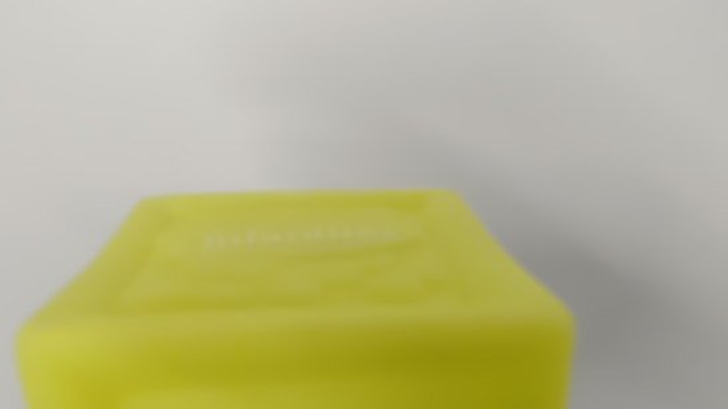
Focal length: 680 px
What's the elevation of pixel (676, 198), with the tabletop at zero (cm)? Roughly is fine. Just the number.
0

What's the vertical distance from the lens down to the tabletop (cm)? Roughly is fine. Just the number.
24

